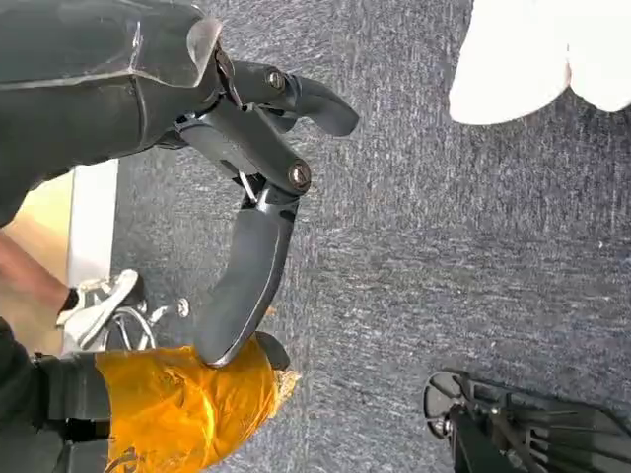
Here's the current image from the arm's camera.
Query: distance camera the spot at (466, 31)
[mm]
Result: Depth: 615 millimeters.
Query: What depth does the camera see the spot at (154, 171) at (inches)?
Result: Maybe 46.4 inches.
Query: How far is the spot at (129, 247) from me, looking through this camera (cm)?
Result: The camera is 123.9 centimeters from the spot at (129, 247).
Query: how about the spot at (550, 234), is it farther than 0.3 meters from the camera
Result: yes
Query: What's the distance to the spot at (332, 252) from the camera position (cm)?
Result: The camera is 73.3 centimeters from the spot at (332, 252).
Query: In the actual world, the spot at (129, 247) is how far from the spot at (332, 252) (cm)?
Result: It comes to 77.4 centimeters.
